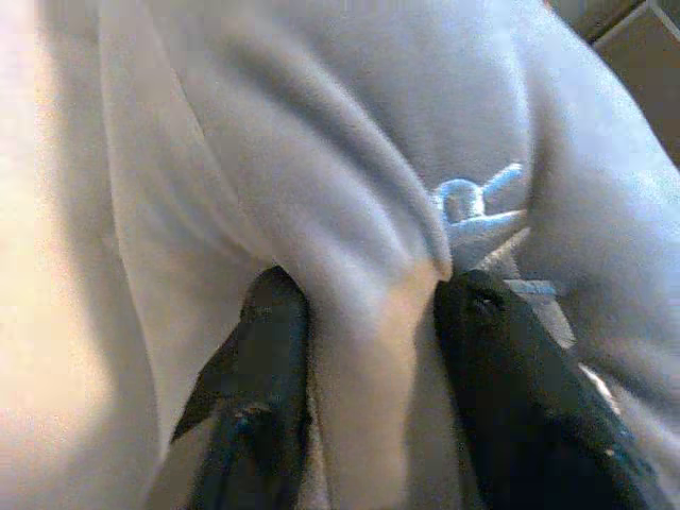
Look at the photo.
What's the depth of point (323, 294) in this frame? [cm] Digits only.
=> 8.3
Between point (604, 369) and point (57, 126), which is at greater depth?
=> point (57, 126)
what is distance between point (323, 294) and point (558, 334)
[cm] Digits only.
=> 5.2
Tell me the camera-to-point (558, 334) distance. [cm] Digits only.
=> 9.3
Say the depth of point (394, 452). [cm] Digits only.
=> 7.6
